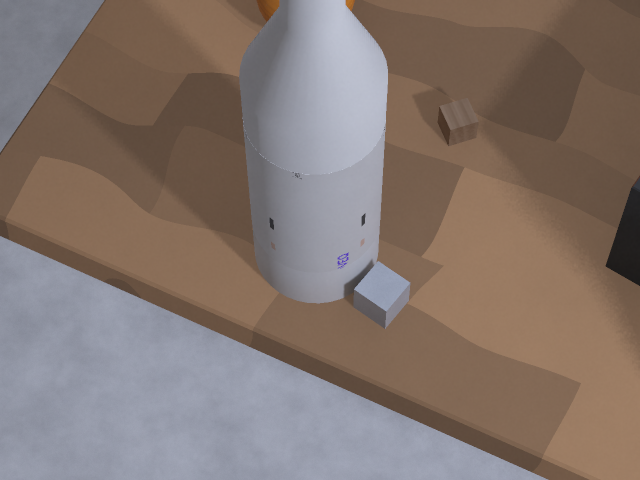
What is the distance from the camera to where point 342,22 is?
750 mm

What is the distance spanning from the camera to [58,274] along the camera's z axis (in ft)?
6.325

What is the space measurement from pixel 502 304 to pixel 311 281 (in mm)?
118

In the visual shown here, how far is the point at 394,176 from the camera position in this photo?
987mm

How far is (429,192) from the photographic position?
98.2 cm

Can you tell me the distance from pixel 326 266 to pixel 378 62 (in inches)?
6.21

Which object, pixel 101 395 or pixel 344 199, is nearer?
pixel 344 199

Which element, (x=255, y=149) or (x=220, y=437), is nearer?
(x=255, y=149)

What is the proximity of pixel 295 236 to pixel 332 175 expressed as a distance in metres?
0.069

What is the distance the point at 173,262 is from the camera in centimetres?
95.9

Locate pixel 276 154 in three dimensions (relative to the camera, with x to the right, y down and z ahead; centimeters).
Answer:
(-2.2, -4.4, 80.6)

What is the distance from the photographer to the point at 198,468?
180.6 centimetres

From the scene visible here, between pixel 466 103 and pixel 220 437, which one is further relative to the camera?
pixel 220 437

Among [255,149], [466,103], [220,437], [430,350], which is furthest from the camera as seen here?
[220,437]

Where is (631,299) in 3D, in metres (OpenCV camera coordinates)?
(0.187, 0.036, 0.945)

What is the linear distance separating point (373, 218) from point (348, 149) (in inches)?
3.92

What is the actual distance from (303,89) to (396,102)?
25.6 centimetres

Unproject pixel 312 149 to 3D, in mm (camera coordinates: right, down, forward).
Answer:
(-4, -46, 792)

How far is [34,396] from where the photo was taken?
1.850 metres

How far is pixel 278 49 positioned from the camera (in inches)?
29.90

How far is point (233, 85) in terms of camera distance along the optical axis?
1.021 meters

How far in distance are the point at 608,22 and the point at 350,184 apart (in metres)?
0.298

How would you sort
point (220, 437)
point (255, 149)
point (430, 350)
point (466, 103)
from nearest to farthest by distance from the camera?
point (255, 149) → point (430, 350) → point (466, 103) → point (220, 437)
